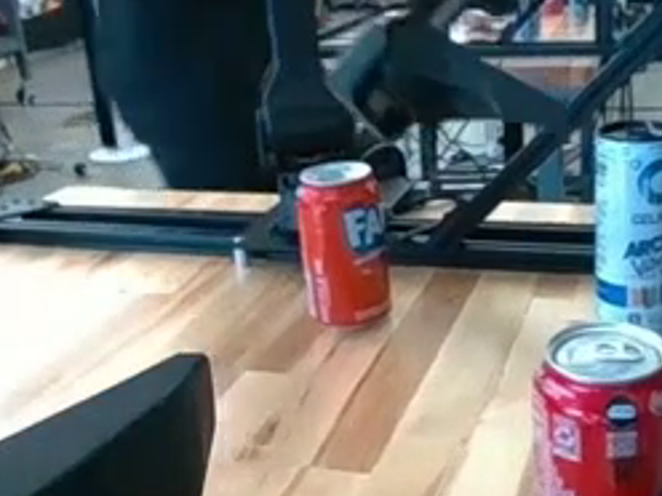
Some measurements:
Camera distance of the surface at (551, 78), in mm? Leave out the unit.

1715

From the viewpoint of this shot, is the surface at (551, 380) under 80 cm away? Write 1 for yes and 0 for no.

1

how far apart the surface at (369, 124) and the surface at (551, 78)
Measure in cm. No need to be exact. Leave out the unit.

142

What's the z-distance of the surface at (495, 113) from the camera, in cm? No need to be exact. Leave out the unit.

37

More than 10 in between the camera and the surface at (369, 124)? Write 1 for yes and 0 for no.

1

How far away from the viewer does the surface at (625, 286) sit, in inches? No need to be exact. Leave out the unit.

23

